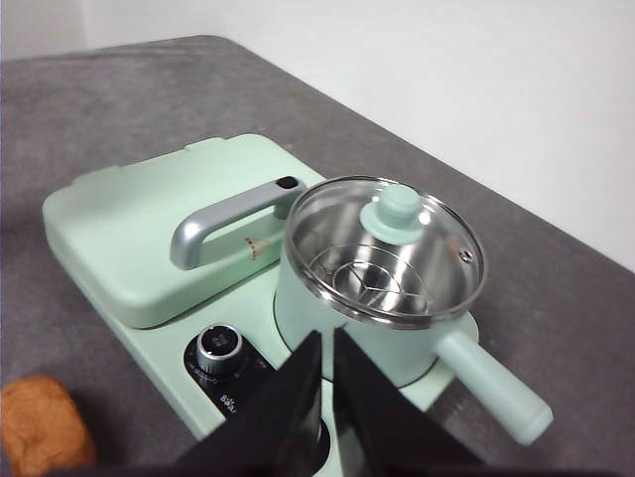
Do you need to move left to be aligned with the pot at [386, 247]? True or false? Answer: False
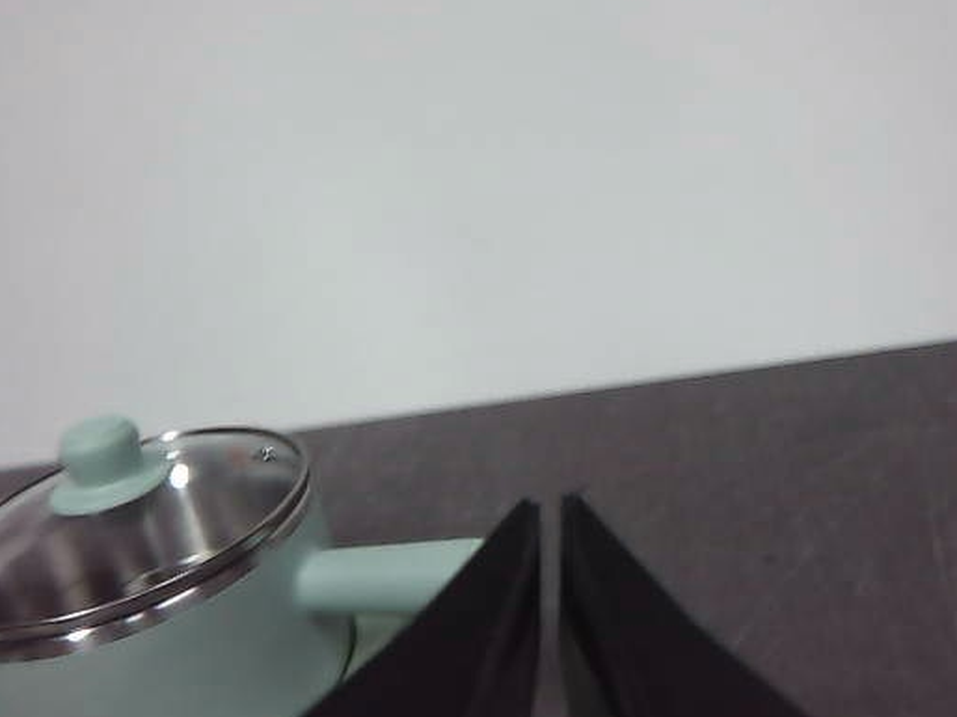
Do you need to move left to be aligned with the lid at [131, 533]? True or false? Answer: True
